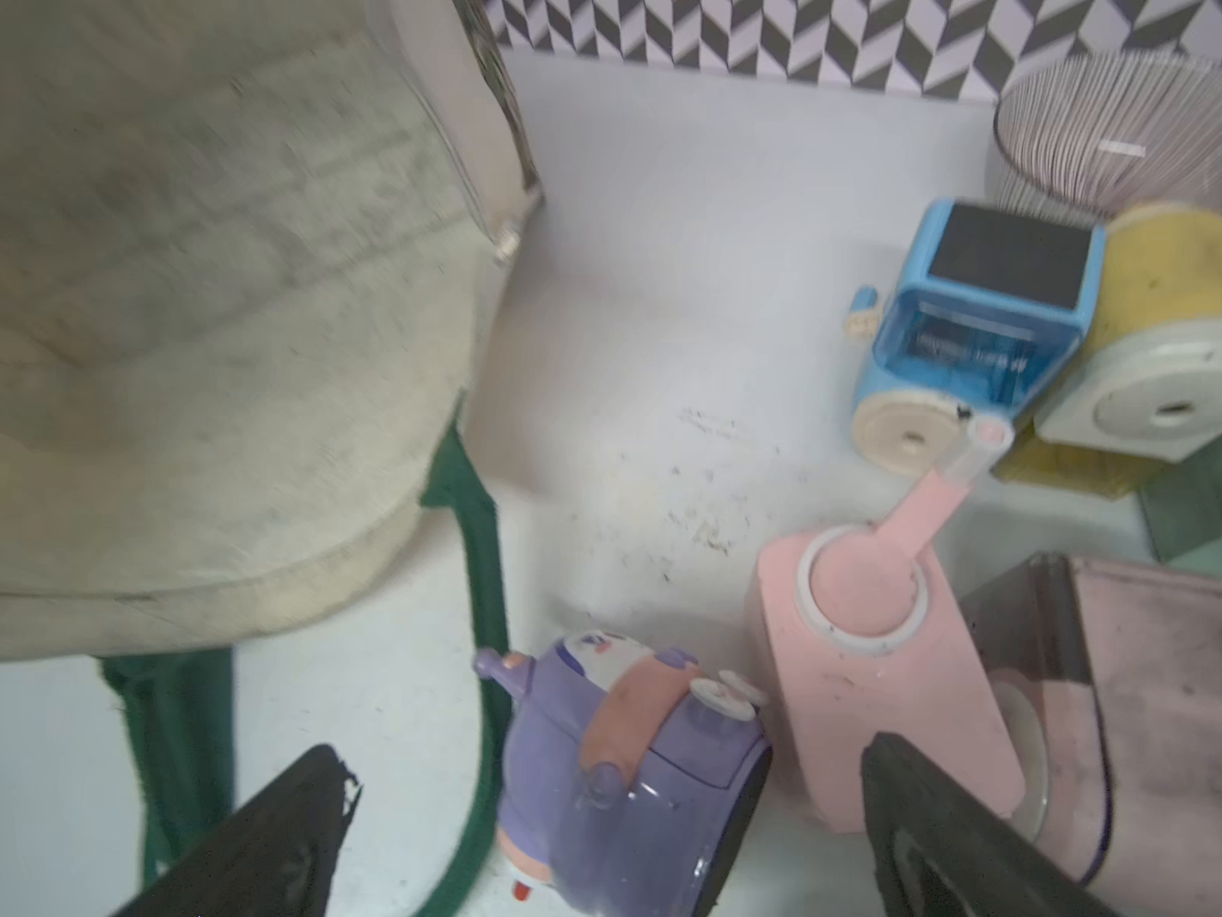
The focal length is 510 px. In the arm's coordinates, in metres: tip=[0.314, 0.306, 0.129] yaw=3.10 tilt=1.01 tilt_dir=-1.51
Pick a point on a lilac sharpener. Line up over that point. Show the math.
Lilac sharpener: at (628, 761)
Spot straight below the gripper: (591, 770)
Offset right in the image ~ 0.009 m
Offset up in the image ~ 0.002 m
Image right, in the arm's axes = (cos(yaw), sin(yaw)) = (cos(3.10), sin(3.10)) = (-0.999, 0.042)
Image up, in the arm's axes = (-sin(yaw), cos(yaw)) = (-0.042, -0.999)
Move = offset right * image right + offset up * image up = 0.009 * (-0.999, 0.042) + 0.002 * (-0.042, -0.999) = (-0.009, -0.002) m
Goal = tip + move = (0.314, 0.306) + (-0.009, -0.002) = (0.305, 0.304) m
Distance to move = sqrt((-0.009)**2 + (-0.002)**2) = 0.009 m
Lined up before moving (within 0.02 m)? 0.009 < 0.02, so yes
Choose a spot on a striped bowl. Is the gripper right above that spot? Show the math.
Striped bowl: at (1119, 134)
Spot straight below the gripper: (591, 770)
Offset right in the image ~ 0.271 m
Offset up in the image ~ 0.266 m
Image right, in the arm's axes = (cos(yaw), sin(yaw)) = (cos(3.10), sin(3.10)) = (-0.999, 0.042)
Image up, in the arm's axes = (-sin(yaw), cos(yaw)) = (-0.042, -0.999)
Move = offset right * image right + offset up * image up = 0.271 * (-0.999, 0.042) + 0.266 * (-0.042, -0.999) = (-0.282, -0.254) m
Goal = tip + move = (0.314, 0.306) + (-0.282, -0.254) = (0.032, 0.052) m
Distance to move = sqrt((-0.282)**2 + (-0.254)**2) = 0.380 m
Lined up (within 0.02 m)? 0.380 >= 0.02, so no
